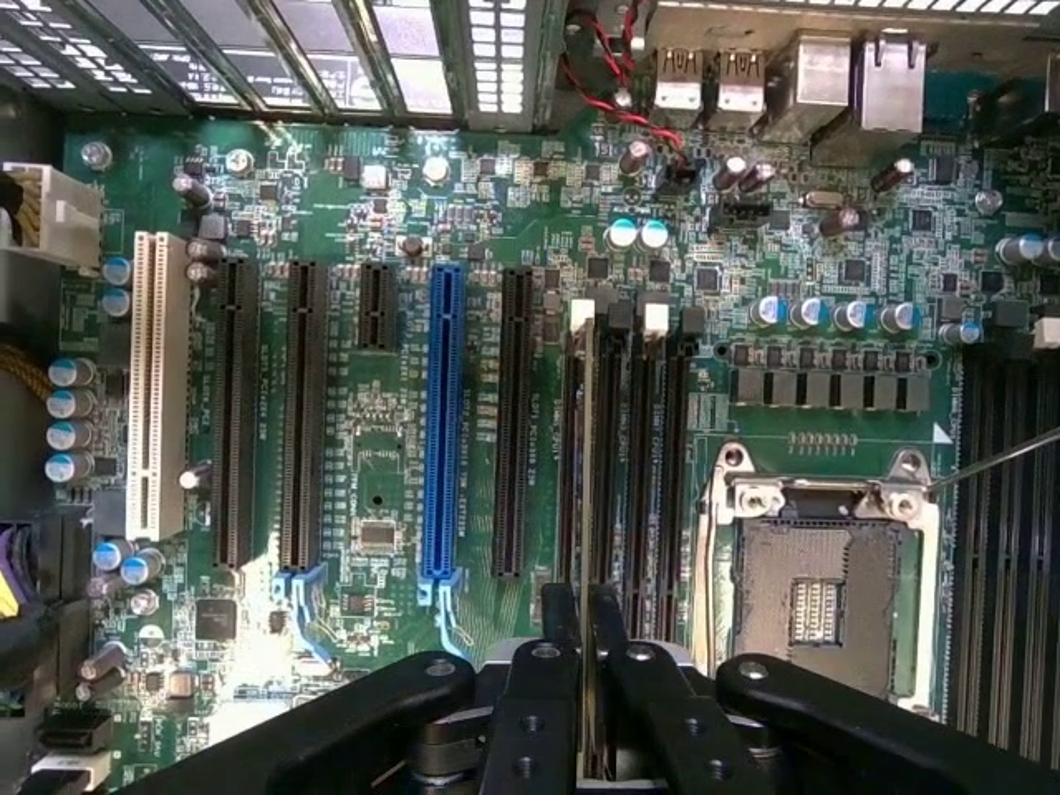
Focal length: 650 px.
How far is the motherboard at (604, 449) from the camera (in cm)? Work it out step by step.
Physical span ≈ 27.0 cm
Opposite edges: (63, 451), (958, 448)
Span in pixels = √((958 - 63)² + (451 - 448)²) = 895 px
Distance from the camera = focal length · physical span / span in pixels = 650 · 27.0 / 895 = 19.6 cm
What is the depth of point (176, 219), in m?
0.191
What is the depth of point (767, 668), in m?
0.102
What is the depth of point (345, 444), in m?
0.195
